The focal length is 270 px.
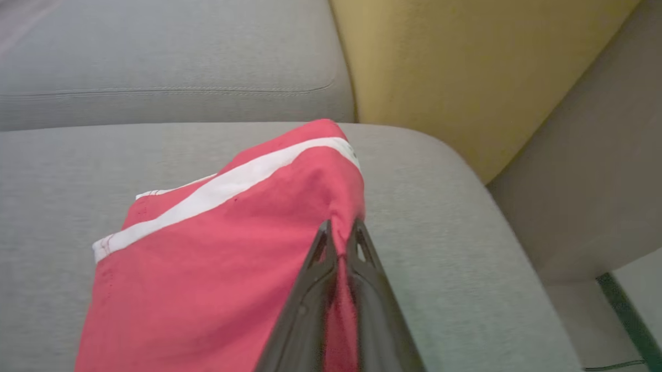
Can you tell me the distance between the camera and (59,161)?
246 mm

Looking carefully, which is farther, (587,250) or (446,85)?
(587,250)

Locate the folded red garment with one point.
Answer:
(206, 278)

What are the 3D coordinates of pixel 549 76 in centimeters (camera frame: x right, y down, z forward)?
(29.5, -14.8, 36.2)

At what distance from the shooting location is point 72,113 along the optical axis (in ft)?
1.21

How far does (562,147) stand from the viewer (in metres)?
0.43

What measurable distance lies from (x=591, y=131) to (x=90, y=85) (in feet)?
2.34

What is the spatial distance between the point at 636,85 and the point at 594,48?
74mm

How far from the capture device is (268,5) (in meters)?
0.57

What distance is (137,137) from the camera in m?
0.28

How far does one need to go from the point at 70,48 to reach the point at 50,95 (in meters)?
0.10

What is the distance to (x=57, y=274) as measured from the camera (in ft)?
0.56

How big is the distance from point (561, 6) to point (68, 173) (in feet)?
1.71

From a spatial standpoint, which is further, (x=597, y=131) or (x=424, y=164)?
(x=597, y=131)

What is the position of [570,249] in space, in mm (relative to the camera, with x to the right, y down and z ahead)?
(412, 109, 440)

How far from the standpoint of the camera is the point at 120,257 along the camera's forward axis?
173 mm

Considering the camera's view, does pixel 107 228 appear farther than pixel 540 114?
No

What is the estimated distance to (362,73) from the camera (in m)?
0.45
